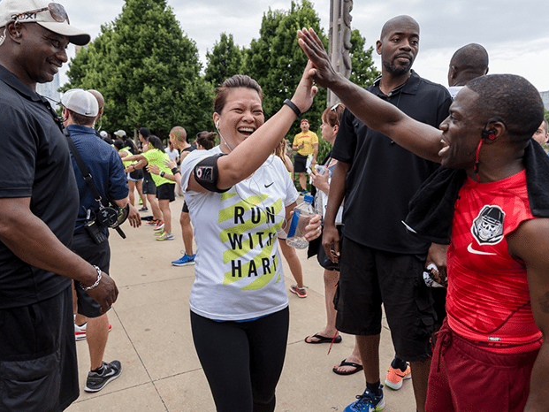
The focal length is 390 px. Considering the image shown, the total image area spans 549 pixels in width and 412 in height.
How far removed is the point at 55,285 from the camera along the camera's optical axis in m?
1.73

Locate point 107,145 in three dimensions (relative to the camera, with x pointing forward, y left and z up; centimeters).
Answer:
(328, 141, 51)

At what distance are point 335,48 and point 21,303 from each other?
24.8ft

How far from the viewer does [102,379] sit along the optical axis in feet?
10.0

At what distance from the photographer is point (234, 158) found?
1671 millimetres

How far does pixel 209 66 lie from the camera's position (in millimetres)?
32856

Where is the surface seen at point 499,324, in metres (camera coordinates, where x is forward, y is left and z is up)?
(1.42, -0.80, -0.42)

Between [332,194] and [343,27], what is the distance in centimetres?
596

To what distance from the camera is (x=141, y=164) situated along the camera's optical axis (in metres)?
7.37

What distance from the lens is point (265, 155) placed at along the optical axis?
5.53ft

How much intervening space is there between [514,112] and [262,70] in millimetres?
25248

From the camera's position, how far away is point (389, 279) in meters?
2.49

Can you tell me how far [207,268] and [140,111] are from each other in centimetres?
2530

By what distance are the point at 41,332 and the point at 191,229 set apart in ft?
14.1

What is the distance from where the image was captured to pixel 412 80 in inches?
99.8

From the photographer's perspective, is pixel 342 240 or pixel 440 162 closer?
pixel 440 162

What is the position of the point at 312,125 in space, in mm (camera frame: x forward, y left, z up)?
(24714, -2382, 5089)

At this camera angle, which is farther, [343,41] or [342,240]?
[343,41]

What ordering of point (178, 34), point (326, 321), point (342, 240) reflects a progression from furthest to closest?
point (178, 34) → point (326, 321) → point (342, 240)

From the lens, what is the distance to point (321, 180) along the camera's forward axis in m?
3.59

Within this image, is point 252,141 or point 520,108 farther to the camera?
point 252,141

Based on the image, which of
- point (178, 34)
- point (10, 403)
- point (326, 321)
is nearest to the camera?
point (10, 403)

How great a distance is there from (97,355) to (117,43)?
88.6 feet
